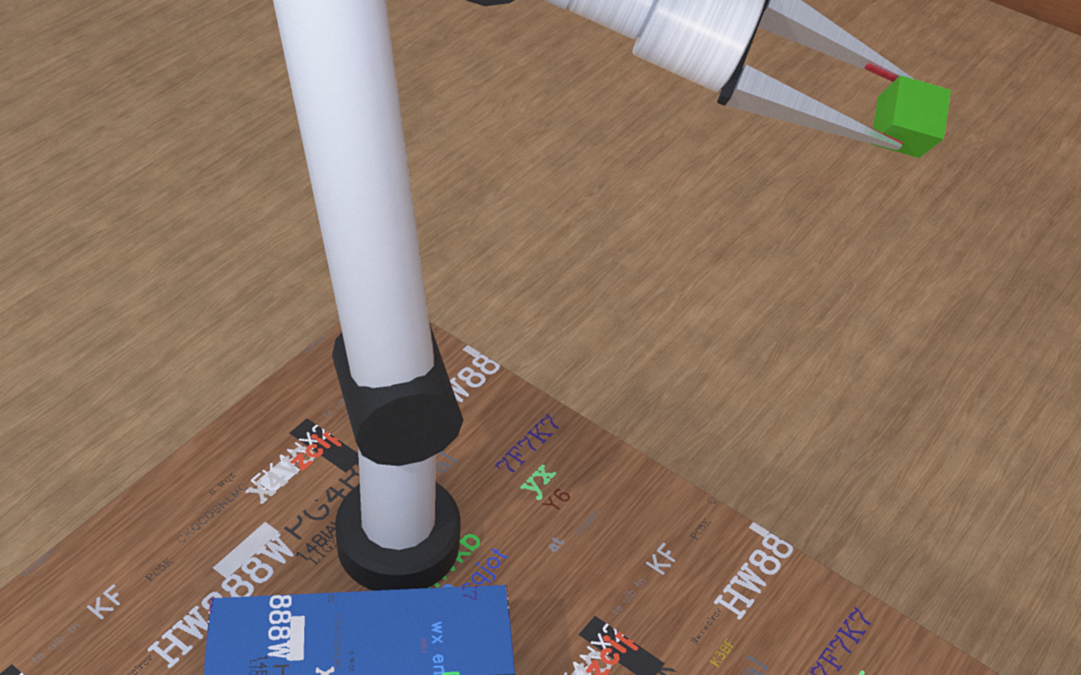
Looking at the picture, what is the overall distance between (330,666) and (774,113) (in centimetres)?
46.3

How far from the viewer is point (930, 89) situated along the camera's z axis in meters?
0.853

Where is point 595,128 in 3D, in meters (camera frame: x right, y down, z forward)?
(0.102, -0.386, 2.472)

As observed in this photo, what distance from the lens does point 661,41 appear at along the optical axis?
83.0 centimetres

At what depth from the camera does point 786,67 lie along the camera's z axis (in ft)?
8.694

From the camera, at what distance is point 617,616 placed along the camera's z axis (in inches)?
39.78

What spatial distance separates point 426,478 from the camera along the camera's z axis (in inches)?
37.42

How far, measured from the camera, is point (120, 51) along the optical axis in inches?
99.68

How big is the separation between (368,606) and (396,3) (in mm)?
1993

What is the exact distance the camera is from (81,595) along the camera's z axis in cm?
99.1

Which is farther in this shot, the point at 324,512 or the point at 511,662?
the point at 324,512

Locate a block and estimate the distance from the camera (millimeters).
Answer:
(913, 115), 847 millimeters

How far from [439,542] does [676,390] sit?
3.544 ft

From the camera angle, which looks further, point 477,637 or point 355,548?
point 355,548

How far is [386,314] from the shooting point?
31.91 inches

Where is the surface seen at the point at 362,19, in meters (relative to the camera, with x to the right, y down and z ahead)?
(-0.088, -0.157, 0.659)

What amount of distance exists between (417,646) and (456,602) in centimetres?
4.3

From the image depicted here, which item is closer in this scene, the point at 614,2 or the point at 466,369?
the point at 614,2
